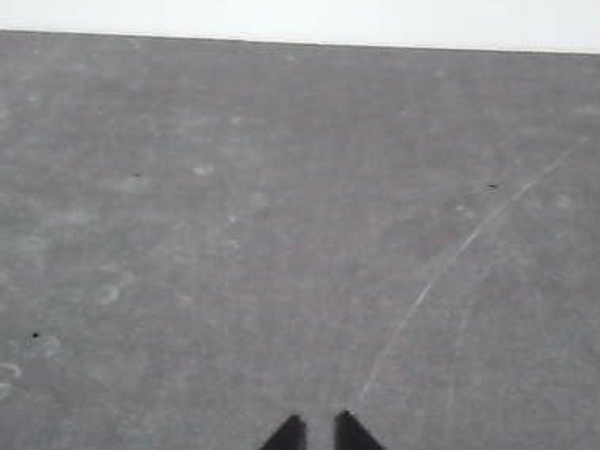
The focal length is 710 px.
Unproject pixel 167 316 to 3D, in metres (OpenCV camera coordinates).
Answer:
(-0.062, 0.043, 0.332)

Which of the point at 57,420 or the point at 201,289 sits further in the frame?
the point at 201,289

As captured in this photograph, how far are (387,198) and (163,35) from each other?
14.01 inches

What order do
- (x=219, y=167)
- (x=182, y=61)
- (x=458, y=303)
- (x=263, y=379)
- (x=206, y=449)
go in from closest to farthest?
(x=206, y=449) → (x=263, y=379) → (x=458, y=303) → (x=219, y=167) → (x=182, y=61)

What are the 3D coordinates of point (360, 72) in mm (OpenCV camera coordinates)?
(54, -135, 641)

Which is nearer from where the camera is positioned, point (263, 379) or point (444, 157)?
point (263, 379)

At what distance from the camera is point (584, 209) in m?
0.438

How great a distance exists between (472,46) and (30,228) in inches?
18.78

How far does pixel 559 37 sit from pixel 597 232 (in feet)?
1.144

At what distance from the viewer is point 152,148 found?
0.487 meters

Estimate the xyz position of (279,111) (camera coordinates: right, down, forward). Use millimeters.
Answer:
(-16, -87, 554)

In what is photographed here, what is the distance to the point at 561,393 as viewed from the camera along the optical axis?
29.7 cm

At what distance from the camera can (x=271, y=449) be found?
0.105 meters

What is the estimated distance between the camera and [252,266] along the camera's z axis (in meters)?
0.371

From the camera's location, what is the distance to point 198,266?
36.9cm

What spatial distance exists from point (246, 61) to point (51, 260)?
0.338 m

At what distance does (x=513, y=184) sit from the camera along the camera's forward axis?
1.524 feet

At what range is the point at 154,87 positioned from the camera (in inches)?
22.90

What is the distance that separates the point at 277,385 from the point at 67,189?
20.9 cm

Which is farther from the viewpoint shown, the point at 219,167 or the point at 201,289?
the point at 219,167

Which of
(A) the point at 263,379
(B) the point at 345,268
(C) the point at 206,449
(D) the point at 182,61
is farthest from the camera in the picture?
(D) the point at 182,61

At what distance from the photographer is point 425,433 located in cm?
27.4

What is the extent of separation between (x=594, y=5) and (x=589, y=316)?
445 millimetres
